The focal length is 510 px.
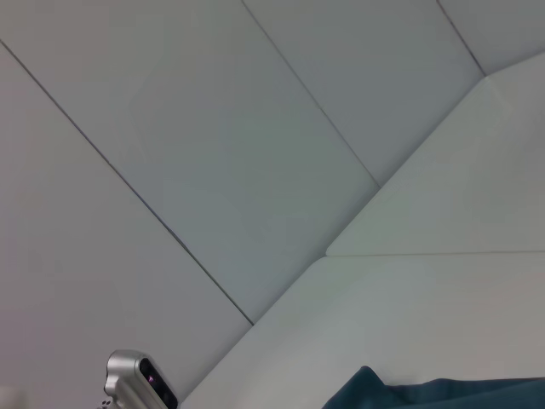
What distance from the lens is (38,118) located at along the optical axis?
2.665 feet

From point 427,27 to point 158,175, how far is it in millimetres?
702

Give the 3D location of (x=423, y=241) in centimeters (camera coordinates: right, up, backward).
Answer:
(20.7, -4.9, -73.3)

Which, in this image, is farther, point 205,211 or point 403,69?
point 403,69

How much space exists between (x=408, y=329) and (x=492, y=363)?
0.135 metres

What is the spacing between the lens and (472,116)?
1.035m

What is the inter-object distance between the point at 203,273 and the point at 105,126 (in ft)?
0.972

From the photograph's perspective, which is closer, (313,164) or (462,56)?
(313,164)

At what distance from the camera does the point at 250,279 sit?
3.061 feet

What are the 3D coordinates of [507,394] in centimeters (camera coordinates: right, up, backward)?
(18.1, -14.9, -41.1)

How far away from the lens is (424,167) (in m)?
0.979

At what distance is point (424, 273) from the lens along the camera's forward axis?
0.661m

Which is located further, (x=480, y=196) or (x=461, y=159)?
(x=461, y=159)

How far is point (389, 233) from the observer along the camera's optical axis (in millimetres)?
834

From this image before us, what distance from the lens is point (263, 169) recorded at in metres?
0.973

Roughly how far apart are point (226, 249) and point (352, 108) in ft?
1.333

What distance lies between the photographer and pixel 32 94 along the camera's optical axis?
0.811m

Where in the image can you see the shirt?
(425, 394)
